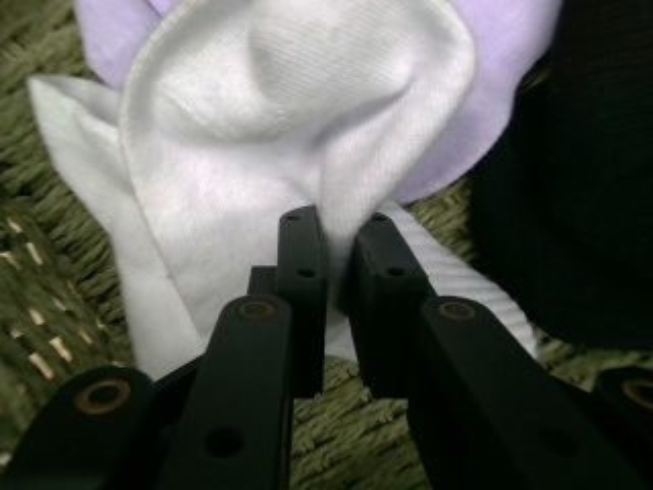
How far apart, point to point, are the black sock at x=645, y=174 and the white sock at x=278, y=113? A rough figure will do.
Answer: Approximately 9 cm.
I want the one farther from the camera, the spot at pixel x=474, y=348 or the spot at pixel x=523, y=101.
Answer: The spot at pixel x=523, y=101.
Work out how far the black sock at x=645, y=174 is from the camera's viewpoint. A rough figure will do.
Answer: Approximately 11 cm.
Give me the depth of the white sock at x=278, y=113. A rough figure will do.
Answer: Approximately 9 cm.
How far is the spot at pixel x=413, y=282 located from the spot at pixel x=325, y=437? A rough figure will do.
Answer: Approximately 9 cm.
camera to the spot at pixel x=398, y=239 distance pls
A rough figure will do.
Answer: Approximately 9 cm.
